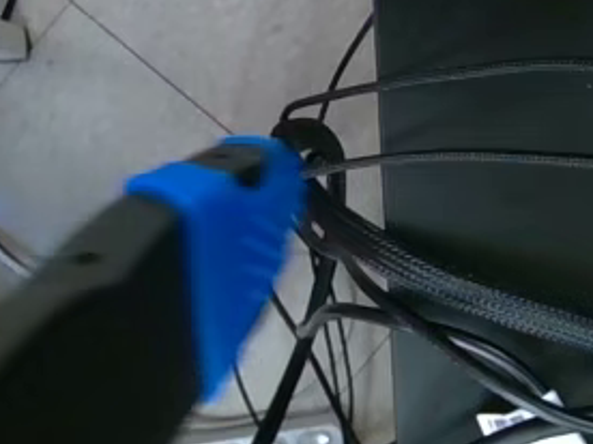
Is the surface at (x=310, y=5) more distant from the camera than 40 cm? Answer in JSON.
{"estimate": true}
Which one is more distant from the lens: the surface at (x=415, y=129) or the surface at (x=59, y=125)? Answer in JSON.
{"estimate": "surface at (x=59, y=125)"}
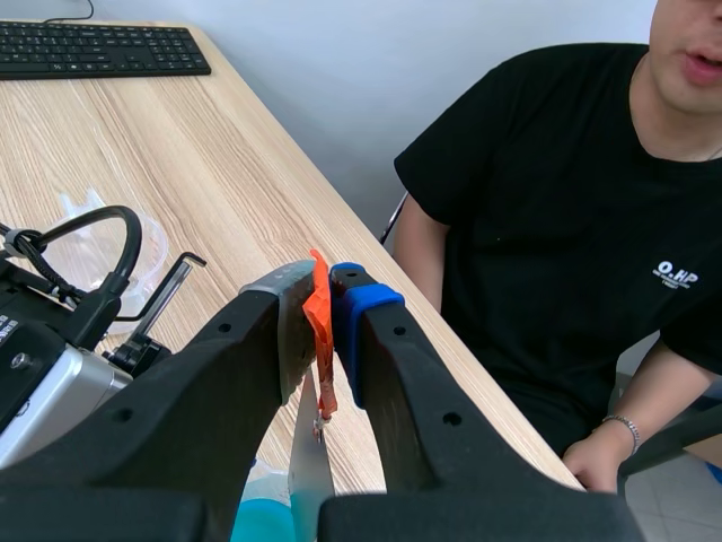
Is the surface at (x=200, y=58) more distant from the camera than 40 cm? Answer in JSON.
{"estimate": true}
Which one is more distant from the lens: the surface at (x=353, y=506) or the surface at (x=582, y=442)? Answer in JSON.
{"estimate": "surface at (x=582, y=442)"}
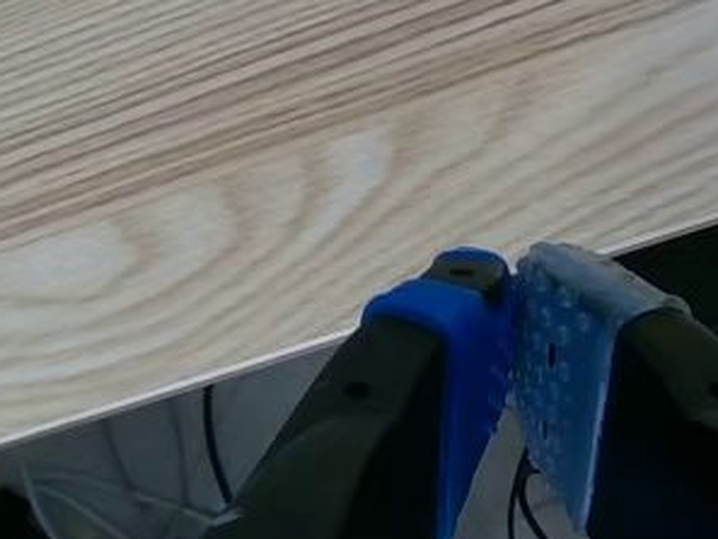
Is the table at (x=141, y=8) more distant from the camera than 36 cm? Answer in JSON.
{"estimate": false}
Which one is more distant from the lens: the surface at (x=668, y=511) or the surface at (x=400, y=180)? Answer in JSON.
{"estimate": "surface at (x=400, y=180)"}
